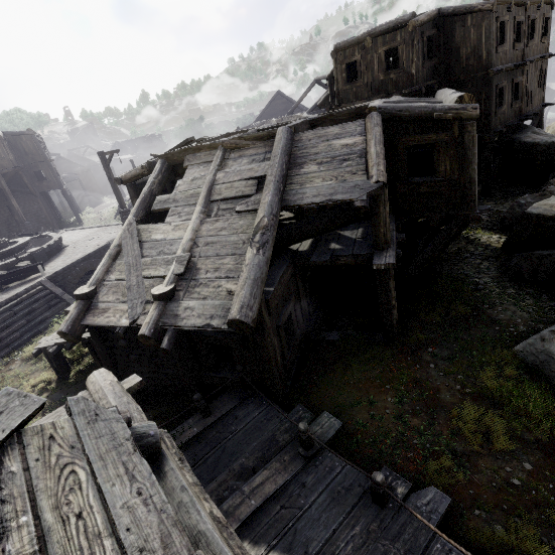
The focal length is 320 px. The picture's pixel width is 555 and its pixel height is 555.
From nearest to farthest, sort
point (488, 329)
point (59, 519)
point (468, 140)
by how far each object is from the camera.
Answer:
point (59, 519)
point (468, 140)
point (488, 329)

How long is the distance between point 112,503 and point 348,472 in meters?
4.63

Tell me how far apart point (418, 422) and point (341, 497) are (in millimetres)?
2329

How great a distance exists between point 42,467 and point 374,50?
19.6 metres

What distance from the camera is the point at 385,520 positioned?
16.9 feet

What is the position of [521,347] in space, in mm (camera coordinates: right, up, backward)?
(5728, -1614, -7777)

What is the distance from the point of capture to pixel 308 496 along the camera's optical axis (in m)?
5.67

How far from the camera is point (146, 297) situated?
752cm

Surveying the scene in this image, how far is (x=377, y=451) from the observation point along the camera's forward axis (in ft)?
21.3

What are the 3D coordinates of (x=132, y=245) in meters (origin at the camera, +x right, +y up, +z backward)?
(-3.94, 0.89, -8.64)

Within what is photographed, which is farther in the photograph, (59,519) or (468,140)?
(468,140)

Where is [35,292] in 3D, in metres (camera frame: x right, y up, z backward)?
(-10.89, -0.65, -14.34)

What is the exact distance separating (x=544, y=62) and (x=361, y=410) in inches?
963

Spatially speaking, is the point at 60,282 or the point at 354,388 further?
the point at 60,282

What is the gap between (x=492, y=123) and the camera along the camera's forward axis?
51.1 feet

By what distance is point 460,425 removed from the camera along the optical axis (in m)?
6.47

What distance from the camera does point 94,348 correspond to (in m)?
8.96

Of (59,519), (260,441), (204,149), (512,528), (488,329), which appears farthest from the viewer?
(204,149)

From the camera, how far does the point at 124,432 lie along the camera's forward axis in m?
2.96

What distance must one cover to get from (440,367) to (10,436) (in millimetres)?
8143

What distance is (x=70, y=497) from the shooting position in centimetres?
236

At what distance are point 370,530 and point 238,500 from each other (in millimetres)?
2161

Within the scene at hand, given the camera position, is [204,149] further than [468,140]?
Yes
